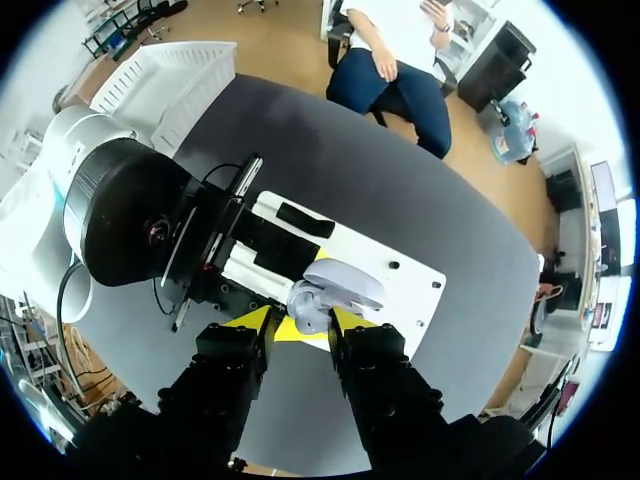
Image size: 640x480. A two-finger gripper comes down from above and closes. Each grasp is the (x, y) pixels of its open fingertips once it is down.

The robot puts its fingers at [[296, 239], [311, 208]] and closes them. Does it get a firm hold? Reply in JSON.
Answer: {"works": true}

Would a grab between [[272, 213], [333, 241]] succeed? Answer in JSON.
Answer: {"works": true}

